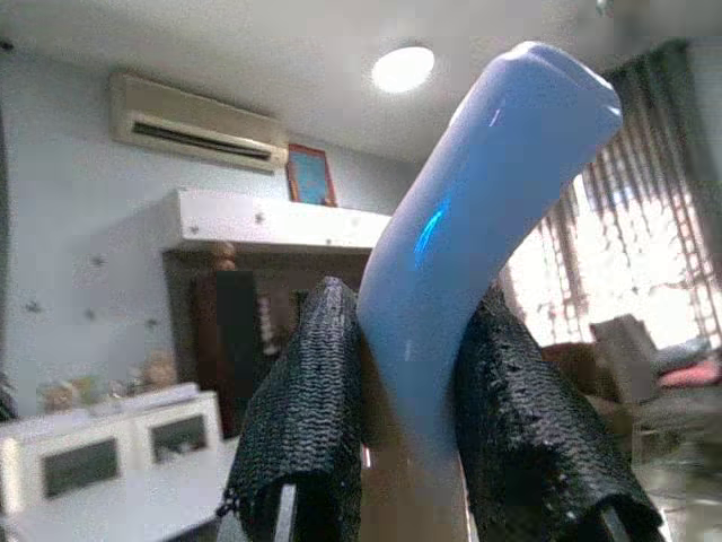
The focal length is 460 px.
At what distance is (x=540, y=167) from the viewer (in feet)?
0.242

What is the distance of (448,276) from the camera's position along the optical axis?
0.074 m

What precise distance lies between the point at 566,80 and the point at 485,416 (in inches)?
2.06

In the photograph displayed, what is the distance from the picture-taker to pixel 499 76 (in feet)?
0.242

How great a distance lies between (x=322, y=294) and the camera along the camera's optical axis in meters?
0.089

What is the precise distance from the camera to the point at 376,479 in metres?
0.084

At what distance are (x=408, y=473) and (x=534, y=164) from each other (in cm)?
5.7

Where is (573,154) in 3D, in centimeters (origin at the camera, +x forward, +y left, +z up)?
(7.4, -3.4, 1.8)

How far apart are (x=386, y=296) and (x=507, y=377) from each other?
23 mm

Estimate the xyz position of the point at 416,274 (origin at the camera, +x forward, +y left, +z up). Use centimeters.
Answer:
(7.5, -0.9, -0.2)

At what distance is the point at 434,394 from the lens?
0.076 metres

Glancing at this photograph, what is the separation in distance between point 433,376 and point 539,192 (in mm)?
35

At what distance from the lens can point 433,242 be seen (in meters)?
0.074

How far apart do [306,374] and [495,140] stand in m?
0.046

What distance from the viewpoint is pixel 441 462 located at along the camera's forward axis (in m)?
0.081

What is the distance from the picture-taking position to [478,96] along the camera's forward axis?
76 mm

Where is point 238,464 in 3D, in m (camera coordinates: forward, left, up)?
(0.059, 0.016, -0.026)
